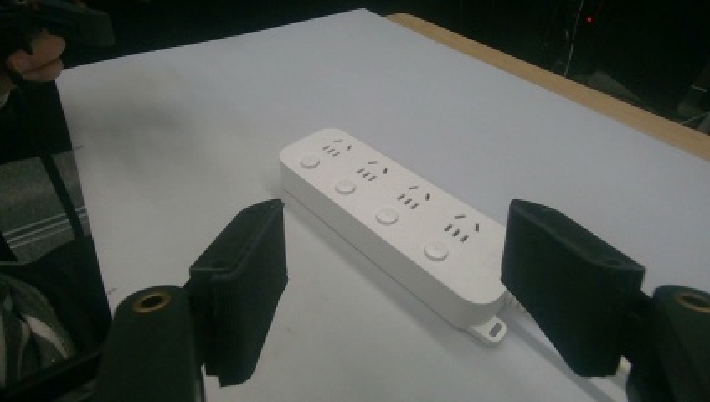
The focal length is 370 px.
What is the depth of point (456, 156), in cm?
35.6
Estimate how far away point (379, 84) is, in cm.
46.5
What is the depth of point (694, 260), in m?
0.271
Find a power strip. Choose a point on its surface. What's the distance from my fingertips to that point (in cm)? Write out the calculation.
Where the fingertips would meet: at (383, 222), depth ~ 11.2 cm
Power strip: at (422, 235), depth ~ 23.9 cm
Forward = object depth - fingertip depth = 23.9 - 11.2 = 12.7 cm
Right of the fingertips ~ 3.6 cm
Down from the fingertips ~ 1.6 cm
Straight-line distance = sqrt(forward**2 + right**2 + down**2) = sqrt(12.7**2 + 3.6**2 + 1.6**2) = 13.3 cm
